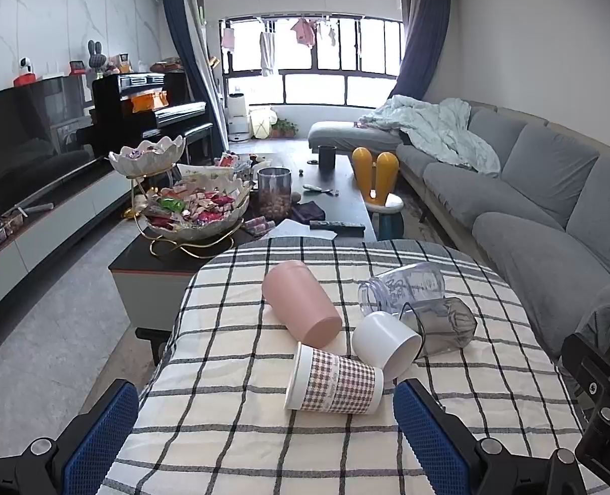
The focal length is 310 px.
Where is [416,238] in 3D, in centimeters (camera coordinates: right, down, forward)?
(66.1, -6.7, 175.3)

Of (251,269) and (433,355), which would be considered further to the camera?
(251,269)

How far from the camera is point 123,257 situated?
29.01 inches

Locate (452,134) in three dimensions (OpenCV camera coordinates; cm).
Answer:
(111.5, -87.3, 202.8)

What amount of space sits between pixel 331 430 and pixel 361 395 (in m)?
0.05

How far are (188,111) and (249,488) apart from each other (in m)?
3.12

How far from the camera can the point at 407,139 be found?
2306 millimetres

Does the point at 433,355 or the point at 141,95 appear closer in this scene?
the point at 433,355

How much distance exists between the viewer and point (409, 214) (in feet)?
6.75

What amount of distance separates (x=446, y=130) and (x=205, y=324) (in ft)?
7.73

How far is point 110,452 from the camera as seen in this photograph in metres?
0.06

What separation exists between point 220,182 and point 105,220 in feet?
5.28

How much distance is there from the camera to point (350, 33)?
12.512 ft

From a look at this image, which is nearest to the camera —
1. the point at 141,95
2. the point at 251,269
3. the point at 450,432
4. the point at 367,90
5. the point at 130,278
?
the point at 450,432

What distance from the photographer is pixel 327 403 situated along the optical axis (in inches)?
10.70

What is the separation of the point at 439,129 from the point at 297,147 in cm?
207.9

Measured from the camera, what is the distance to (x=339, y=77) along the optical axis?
4.26 metres

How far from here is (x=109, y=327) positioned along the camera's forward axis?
3.432 feet

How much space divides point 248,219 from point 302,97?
13.833 feet

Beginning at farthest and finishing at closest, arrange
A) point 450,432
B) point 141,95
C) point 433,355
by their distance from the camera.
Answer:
point 141,95 > point 433,355 > point 450,432

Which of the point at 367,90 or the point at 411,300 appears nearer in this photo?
the point at 411,300

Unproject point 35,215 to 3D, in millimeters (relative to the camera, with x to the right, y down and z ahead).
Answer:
(-1397, -241, 1170)

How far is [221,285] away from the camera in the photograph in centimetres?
49.0
